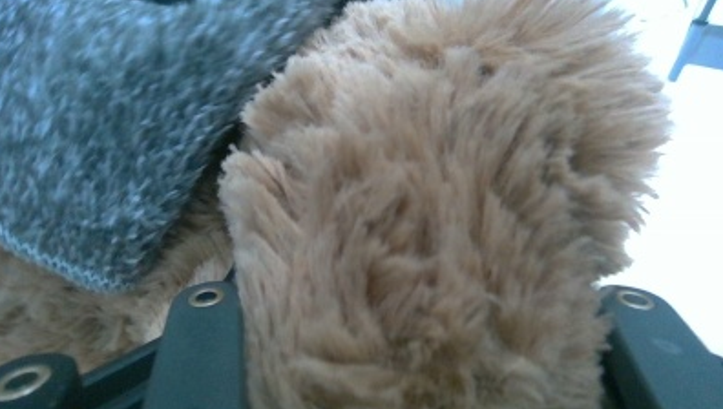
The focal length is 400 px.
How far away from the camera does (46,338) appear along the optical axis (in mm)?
117

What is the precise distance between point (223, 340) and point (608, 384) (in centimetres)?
6.3

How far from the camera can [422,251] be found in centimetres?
6.7

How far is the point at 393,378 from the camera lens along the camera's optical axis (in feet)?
0.205

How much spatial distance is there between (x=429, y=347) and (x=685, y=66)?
188.7 cm

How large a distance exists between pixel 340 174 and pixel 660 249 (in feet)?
0.660

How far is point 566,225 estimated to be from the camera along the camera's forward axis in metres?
0.065

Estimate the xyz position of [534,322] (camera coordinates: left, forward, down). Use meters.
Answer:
(-0.027, 0.063, 0.019)

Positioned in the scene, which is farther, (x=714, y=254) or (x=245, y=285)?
(x=714, y=254)

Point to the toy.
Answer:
[431, 234]

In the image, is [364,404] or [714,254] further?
[714,254]

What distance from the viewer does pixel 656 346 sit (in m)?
0.062

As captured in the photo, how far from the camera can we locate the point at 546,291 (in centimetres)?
6.4

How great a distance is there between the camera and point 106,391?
6.4 centimetres

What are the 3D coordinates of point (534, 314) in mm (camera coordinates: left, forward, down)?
(-28, 63, 18)

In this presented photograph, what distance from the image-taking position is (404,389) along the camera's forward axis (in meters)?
0.062
